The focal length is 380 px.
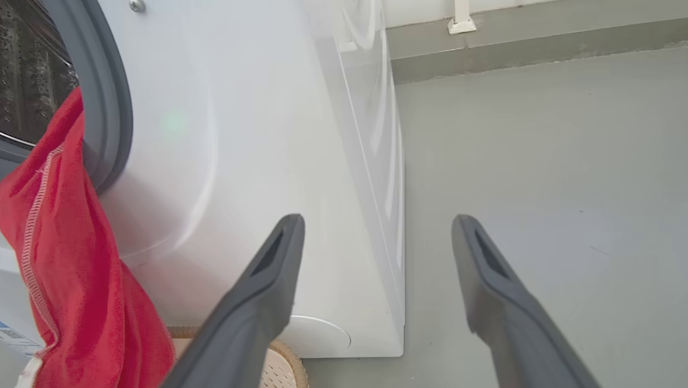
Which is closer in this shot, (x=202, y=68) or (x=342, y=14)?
(x=202, y=68)

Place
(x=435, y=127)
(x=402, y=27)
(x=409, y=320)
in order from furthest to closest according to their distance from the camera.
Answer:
(x=402, y=27) > (x=435, y=127) > (x=409, y=320)

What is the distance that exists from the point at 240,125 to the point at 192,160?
66 millimetres

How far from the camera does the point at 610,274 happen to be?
0.46m

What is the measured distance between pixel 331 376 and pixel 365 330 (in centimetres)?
10.8

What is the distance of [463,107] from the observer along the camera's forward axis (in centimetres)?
81.0

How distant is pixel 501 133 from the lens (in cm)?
71.1

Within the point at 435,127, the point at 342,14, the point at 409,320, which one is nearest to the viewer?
the point at 342,14

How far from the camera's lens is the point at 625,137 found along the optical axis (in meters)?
0.62

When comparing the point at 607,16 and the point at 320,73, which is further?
the point at 607,16

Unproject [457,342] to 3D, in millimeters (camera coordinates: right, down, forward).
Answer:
(138, 178, 455)

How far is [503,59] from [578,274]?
588 millimetres

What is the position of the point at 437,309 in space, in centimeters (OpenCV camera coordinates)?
(12.2, 15.0, 49.0)

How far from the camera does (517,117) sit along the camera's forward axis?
0.73 meters

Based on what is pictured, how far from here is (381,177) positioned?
36.2cm

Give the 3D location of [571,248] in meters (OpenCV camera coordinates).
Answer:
(0.316, 0.077, 0.502)

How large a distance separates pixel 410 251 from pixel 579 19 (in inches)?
29.67

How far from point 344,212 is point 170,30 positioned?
160 millimetres

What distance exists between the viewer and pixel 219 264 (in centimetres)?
33.9

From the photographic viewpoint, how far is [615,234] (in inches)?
19.66

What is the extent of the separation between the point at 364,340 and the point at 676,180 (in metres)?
0.53

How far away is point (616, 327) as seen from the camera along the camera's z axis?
1.367 ft
